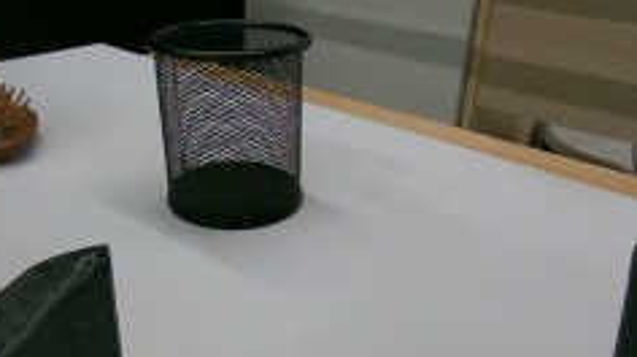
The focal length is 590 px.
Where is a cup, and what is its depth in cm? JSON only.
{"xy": [228, 60], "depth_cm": 28.5}
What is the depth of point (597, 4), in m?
1.257
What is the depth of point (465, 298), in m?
0.281
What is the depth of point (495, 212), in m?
0.363
